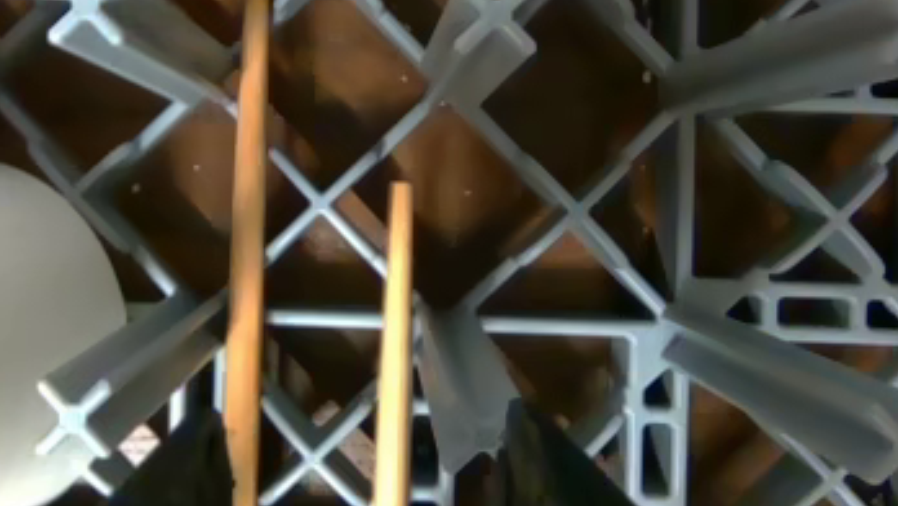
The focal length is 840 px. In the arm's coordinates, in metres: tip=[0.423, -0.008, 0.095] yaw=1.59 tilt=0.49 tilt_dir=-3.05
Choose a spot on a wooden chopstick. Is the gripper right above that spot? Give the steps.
Wooden chopstick: at (243, 342)
Going straight down, the gripper lands at: (363, 352)
Offset right in the image ≈ -0.025 m
Offset up in the image ≈ 0.003 m
Image right, in the arm's axes = (cos(yaw), sin(yaw)) = (cos(1.59), sin(1.59)) = (-0.019, 1.000)
Image up, in the arm's axes = (-sin(yaw), cos(yaw)) = (-1.000, -0.019)
Move = offset right * image right + offset up * image up = -0.025 * (-0.019, 1.000) + 0.003 * (-1.000, -0.019) = (-0.003, -0.025) m
New position = tip + move = (0.423, -0.008) + (-0.003, -0.025) = (0.420, -0.033) m
Distance to move = sqrt((-0.003)^2 + (-0.025)^2) = 0.025 m
Lined up (within 0.02 m)? 0.025 >= 0.02, so no
